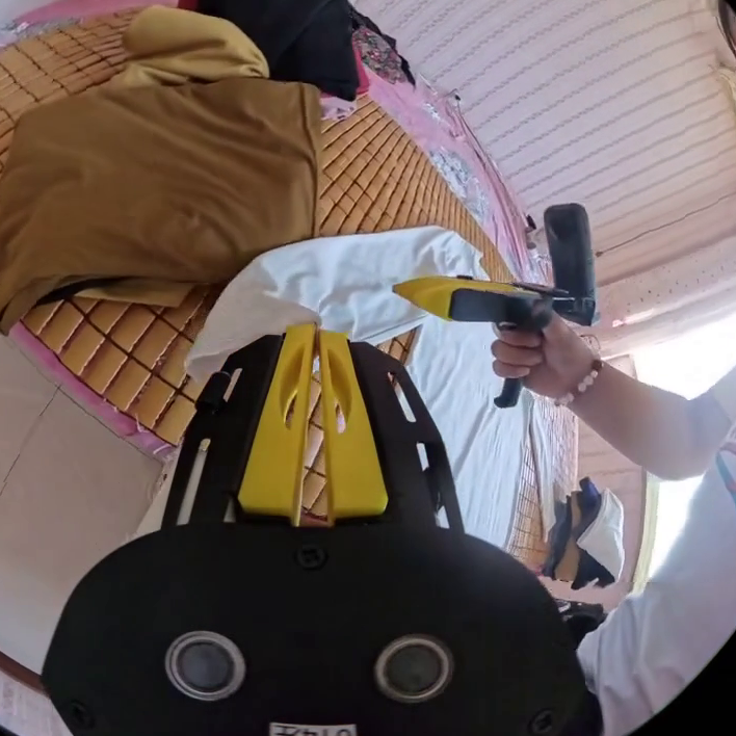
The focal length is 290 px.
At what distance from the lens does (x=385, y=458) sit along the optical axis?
75 mm

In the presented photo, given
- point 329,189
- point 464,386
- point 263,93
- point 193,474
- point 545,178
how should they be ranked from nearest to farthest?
point 193,474 < point 263,93 < point 329,189 < point 464,386 < point 545,178

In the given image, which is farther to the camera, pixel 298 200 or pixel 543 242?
pixel 543 242

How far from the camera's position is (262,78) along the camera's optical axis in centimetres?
20.3

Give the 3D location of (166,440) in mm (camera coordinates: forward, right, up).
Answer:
(210, -168, -68)

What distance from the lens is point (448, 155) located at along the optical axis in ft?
2.784

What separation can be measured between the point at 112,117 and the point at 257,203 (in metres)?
0.177

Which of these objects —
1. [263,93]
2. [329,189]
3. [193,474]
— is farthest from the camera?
[329,189]

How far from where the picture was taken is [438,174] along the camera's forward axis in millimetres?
712

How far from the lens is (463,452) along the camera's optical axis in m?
0.490

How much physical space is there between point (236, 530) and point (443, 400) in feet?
1.462

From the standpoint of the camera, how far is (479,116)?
130.9 centimetres

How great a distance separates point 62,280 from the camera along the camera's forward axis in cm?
12.8

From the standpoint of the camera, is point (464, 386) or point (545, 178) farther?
point (545, 178)

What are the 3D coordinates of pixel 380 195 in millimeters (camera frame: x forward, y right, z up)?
(470, 31, 307)

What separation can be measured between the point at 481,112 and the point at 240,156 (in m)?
1.902

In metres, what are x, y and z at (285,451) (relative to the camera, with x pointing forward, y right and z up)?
(0.072, -0.021, -0.022)

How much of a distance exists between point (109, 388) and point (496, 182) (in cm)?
167.0

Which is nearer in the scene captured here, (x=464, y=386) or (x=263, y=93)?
(x=263, y=93)

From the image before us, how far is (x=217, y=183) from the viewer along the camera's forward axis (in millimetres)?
196

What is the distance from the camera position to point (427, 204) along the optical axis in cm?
59.5

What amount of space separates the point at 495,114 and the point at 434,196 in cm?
141.0

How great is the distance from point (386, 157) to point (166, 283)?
54.3 cm
